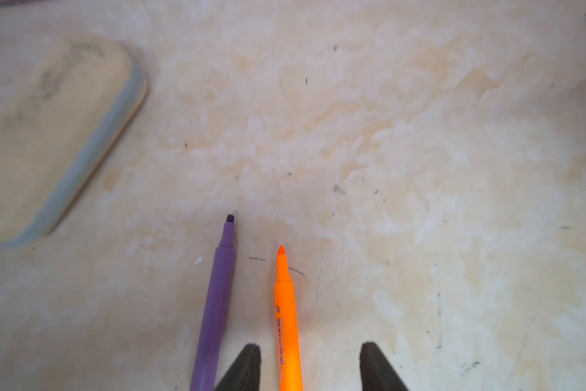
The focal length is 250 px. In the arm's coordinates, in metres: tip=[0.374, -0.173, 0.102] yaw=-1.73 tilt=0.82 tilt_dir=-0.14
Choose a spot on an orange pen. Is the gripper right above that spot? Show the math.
Orange pen: at (286, 310)
Where the gripper would land: (312, 337)
Offset right in the image ≈ -0.018 m
Offset up in the image ≈ 0.017 m
Image right, in the arm's axes = (cos(yaw), sin(yaw)) = (cos(-1.73), sin(-1.73)) = (-0.159, -0.987)
Image up, in the arm's axes = (-sin(yaw), cos(yaw)) = (0.987, -0.159)
Move = offset right × image right + offset up × image up = -0.018 × (-0.159, -0.987) + 0.017 × (0.987, -0.159) = (0.020, 0.015) m
Goal = tip + move = (0.374, -0.173) + (0.020, 0.015) = (0.394, -0.158) m
Distance to move = √(0.020² + 0.015²) = 0.025 m
Lined up (within 0.02 m)? 0.025 ≥ 0.02, so no
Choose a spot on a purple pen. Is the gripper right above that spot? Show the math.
Purple pen: at (225, 254)
Where the gripper would land: (312, 337)
Offset right in the image ≈ -0.064 m
Offset up in the image ≈ 0.054 m
Image right, in the arm's axes = (cos(yaw), sin(yaw)) = (cos(-1.73), sin(-1.73)) = (-0.159, -0.987)
Image up, in the arm's axes = (-sin(yaw), cos(yaw)) = (0.987, -0.159)
Move = offset right × image right + offset up × image up = -0.064 × (-0.159, -0.987) + 0.054 × (0.987, -0.159) = (0.063, 0.055) m
Goal = tip + move = (0.374, -0.173) + (0.063, 0.055) = (0.437, -0.118) m
Distance to move = √(0.063² + 0.055²) = 0.084 m
Lined up (within 0.02 m)? 0.084 ≥ 0.02, so no
